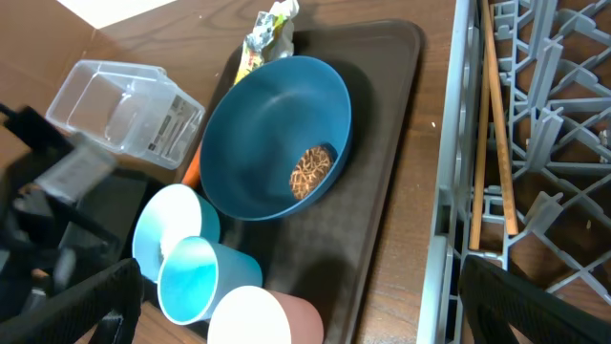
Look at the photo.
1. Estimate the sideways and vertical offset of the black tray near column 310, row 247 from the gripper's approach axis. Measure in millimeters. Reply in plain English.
To line the gripper up with the black tray near column 310, row 247 in its own frame, it should move 7 mm to the right and 140 mm down.
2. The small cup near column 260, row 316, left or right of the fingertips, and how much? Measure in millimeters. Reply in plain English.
The lateral move that lines the hand up with the small cup near column 260, row 316 is 33 mm to the left.
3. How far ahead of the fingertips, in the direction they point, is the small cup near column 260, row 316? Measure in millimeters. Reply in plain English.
Looking down the gripper's axis, the fingertips are behind the small cup near column 260, row 316 by 96 mm.
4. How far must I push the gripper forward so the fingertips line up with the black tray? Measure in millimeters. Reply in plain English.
Along the gripper's pointing direction, the black tray lies ahead of the fingertips by 193 mm.
